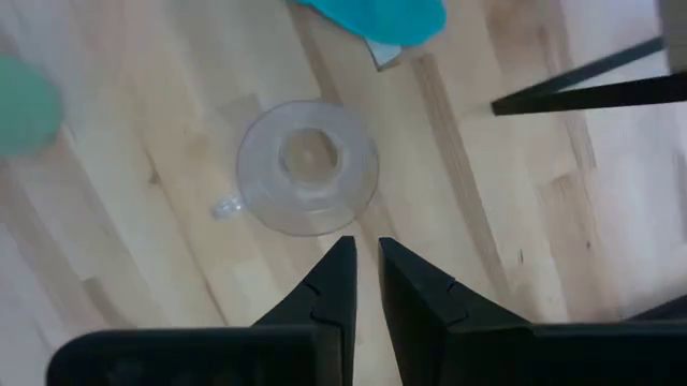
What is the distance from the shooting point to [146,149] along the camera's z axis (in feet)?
0.815

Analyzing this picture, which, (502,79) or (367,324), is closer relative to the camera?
(502,79)

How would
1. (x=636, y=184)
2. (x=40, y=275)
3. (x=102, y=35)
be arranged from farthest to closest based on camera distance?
(x=636, y=184) > (x=40, y=275) > (x=102, y=35)

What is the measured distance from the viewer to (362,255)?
0.906 ft

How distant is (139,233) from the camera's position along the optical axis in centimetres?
25.8

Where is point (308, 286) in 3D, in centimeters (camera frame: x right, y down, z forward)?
(-0.7, 2.0, 7.2)

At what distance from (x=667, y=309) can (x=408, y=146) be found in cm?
27.6

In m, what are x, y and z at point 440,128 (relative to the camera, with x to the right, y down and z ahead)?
(0.075, -0.048, 0.264)

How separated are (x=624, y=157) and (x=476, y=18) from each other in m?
0.168

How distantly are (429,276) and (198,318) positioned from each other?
9.78 inches

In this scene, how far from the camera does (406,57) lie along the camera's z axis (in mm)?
253

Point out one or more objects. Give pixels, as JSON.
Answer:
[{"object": "small clear glass cup", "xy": [308, 166]}]

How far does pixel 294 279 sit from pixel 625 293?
0.951ft

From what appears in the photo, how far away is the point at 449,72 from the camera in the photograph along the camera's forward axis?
0.258 metres

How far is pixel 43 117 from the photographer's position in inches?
9.38

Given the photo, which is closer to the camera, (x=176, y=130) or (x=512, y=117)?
(x=176, y=130)

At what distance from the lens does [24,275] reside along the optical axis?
255 mm

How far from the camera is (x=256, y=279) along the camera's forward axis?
271mm
